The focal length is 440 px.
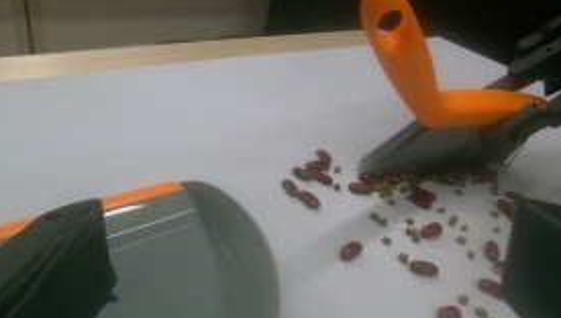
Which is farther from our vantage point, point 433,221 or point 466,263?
point 433,221

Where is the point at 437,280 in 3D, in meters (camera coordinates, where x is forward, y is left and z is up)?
(0.242, -0.086, -0.067)

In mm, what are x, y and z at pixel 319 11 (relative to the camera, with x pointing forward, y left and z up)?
(1522, -127, 491)

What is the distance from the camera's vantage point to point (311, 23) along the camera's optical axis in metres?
1.56

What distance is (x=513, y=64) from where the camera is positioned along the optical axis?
32.0 centimetres

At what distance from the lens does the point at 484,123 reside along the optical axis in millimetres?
297

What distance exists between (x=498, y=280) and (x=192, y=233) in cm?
17.4

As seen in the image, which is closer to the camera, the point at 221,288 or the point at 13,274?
the point at 13,274

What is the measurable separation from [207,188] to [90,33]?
1387mm

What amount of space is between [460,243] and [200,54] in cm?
36.0

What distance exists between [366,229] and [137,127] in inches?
6.88

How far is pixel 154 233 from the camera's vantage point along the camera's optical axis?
22.6cm

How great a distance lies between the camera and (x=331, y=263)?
23.8 centimetres

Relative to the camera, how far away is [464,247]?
10.67 inches

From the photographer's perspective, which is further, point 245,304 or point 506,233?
point 506,233

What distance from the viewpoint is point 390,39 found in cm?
24.1

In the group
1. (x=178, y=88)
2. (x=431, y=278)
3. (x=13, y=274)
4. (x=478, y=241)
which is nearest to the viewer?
(x=13, y=274)

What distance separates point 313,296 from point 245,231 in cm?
4.6

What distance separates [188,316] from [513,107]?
242 millimetres

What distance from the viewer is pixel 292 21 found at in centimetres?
160.1

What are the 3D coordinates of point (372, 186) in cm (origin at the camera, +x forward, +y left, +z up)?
(30.9, -6.3, -1.9)

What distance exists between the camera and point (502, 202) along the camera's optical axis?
32.0cm

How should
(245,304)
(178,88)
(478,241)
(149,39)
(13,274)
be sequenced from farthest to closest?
(149,39), (178,88), (478,241), (245,304), (13,274)
